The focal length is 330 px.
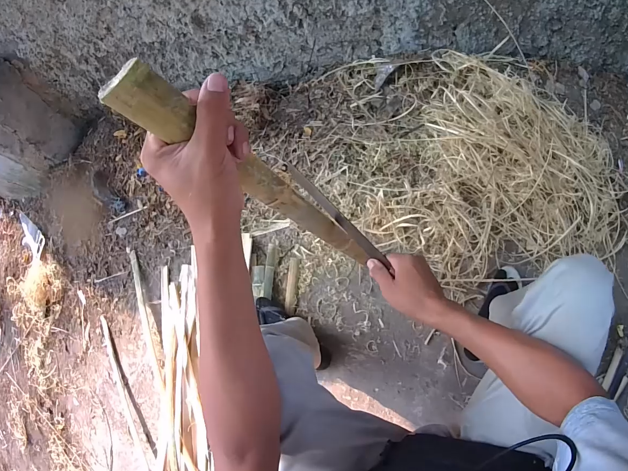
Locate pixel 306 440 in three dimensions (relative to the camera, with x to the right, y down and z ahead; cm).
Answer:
(-0.8, 24.3, 34.0)

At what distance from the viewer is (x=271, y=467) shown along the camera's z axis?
0.284 meters

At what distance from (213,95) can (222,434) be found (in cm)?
29.9

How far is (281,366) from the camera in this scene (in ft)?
1.140

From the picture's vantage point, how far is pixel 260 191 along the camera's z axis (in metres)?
0.338

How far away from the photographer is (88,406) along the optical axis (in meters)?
0.858

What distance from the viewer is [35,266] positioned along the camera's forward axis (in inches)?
39.45

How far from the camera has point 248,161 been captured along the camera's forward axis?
0.295 meters

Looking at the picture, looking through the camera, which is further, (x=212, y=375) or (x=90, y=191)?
(x=90, y=191)

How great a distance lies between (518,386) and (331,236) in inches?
13.72

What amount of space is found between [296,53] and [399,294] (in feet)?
2.752

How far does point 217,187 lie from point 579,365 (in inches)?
16.96

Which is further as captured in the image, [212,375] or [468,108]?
[468,108]

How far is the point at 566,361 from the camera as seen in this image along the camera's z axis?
0.283 metres

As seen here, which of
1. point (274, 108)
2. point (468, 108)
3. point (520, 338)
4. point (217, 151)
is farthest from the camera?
point (274, 108)

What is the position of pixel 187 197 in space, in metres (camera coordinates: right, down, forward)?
(-0.095, -0.029, 0.237)

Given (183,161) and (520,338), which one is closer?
(183,161)

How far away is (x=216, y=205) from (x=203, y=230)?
0.024 metres

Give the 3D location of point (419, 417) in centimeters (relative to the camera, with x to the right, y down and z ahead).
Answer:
(25.3, 43.7, 68.3)

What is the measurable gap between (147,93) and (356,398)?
76.7 centimetres

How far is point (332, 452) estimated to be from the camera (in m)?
0.354

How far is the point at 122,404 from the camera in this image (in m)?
0.826

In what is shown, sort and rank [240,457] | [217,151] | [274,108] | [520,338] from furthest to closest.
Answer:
[274,108]
[520,338]
[240,457]
[217,151]
